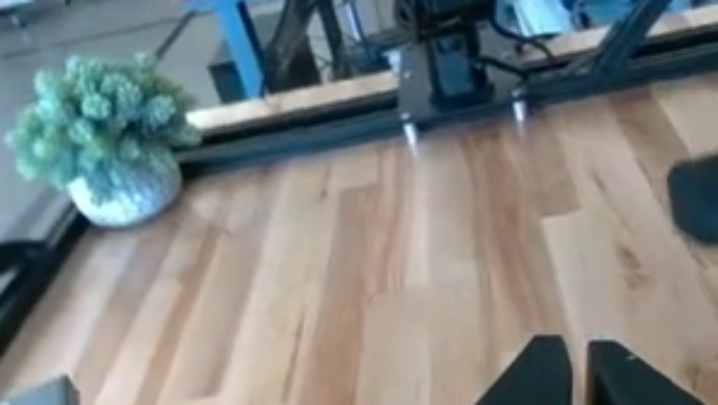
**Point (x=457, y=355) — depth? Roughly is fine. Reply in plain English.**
Looks like 48 cm.

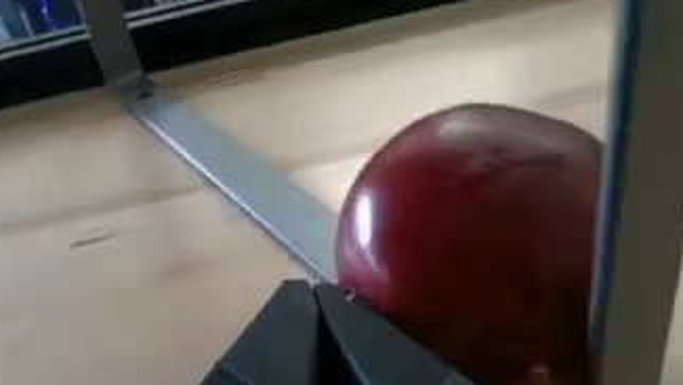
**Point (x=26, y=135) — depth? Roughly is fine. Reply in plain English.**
Looks like 24 cm.

